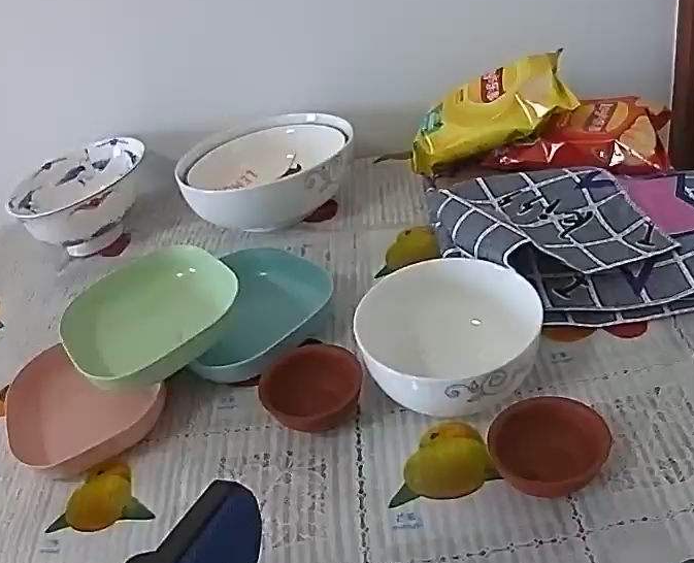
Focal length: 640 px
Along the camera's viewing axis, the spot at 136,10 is 70.1 cm out.
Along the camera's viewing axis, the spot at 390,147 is 79.6 cm out.
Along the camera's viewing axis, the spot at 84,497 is 41.3 cm out.
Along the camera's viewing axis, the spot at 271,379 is 43.6 cm out.
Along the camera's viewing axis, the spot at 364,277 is 56.1 cm out.
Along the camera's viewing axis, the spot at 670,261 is 46.1 cm out.
